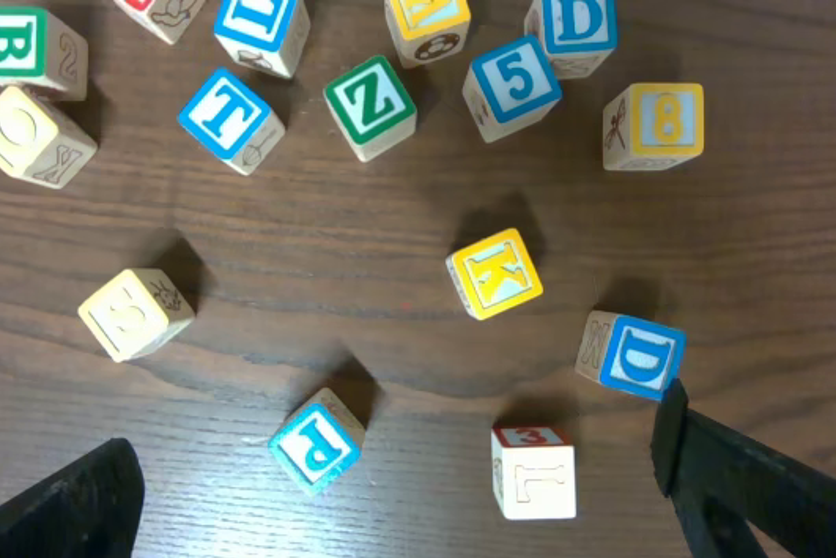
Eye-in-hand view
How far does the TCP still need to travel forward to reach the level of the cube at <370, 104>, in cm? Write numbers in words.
Fifteen centimetres
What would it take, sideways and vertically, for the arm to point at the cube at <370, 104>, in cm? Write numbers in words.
One centimetre to the left / five centimetres up
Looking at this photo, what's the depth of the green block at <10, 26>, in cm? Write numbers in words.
Twenty-two centimetres
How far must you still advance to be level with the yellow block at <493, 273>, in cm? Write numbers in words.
Twelve centimetres
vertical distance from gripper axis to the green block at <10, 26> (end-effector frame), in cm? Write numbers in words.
Eight centimetres up
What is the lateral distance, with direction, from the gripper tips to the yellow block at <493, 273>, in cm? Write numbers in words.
Four centimetres to the right
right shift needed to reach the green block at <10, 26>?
No
